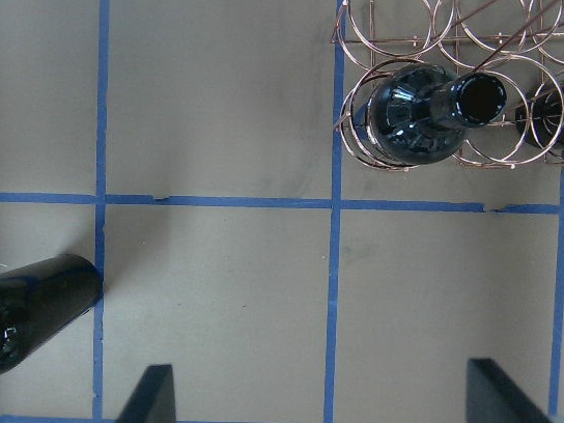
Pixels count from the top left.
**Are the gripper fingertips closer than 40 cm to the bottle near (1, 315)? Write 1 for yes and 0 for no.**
1

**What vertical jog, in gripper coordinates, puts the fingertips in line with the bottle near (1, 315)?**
down: 4.3 cm

